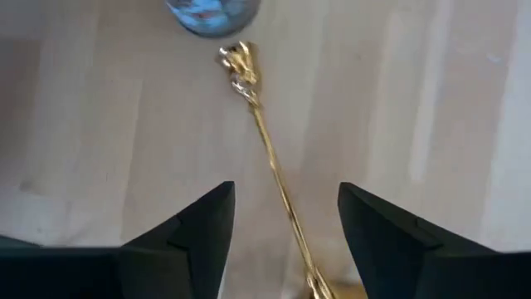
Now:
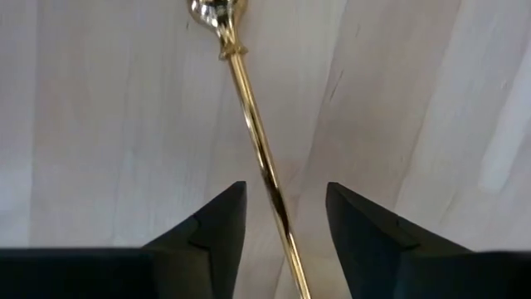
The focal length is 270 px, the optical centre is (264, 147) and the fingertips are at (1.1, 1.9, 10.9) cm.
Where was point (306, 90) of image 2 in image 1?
[295, 131]
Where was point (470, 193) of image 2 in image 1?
[404, 184]
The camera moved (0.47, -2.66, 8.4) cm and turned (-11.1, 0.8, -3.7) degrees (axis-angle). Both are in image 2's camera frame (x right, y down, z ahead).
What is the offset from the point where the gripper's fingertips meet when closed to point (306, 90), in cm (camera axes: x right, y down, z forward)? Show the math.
Same point in image 1: (295, 131)
Lens distortion: small, but there's too little parallax to triangulate reliably
Depth by eye ≈ 12.6 cm
Right of the camera = (x - centre x) · depth / focal length = (306 - 264) · 12.6 / 270 = 2.0 cm
Down from the camera = (y - centre y) · depth / focal length = (90 - 147) · 12.6 / 270 = -2.7 cm
Offset = (right, down, depth) - fingertips = (2.0, -2.7, 12.6) - (1.1, 1.9, 10.9) = (0.9, -4.6, 1.7) cm
Is that point where the fingertips would close? no
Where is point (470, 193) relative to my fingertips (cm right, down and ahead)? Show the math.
Same point in image 1: (404, 184)
Lens distortion: small
Corrected for the turn = (404, 184) rotated by (11.1, -0.8, 3.7) degrees = (397, 140)
Shift in x = 397 - 470 = -73 px
Pixels from centre = 397 - 264 = 133 px
Depth = (focal length · move right - pixels from centre · move ahead) / shift = (270 · 0.47 - 133 · 8.4) / (-73) = (126.9 - 1117.2) / (-73) = -990.3 / (-73) = 13.6 cm
Right of the camera = (x - centre x) · depth / focal length = (470 - 264) · 13.6 / 270 = 10.4 cm
Down from the camera = (y - centre y) · depth / focal length = (193 - 147) · 13.6 / 270 = 2.3 cm
Offset = (right, down, depth) - fingertips = (10.4, 2.3, 13.6) - (1.1, 1.9, 10.9) = (9.3, 0.4, 2.7) cm
Is that point where the fingertips would close? no
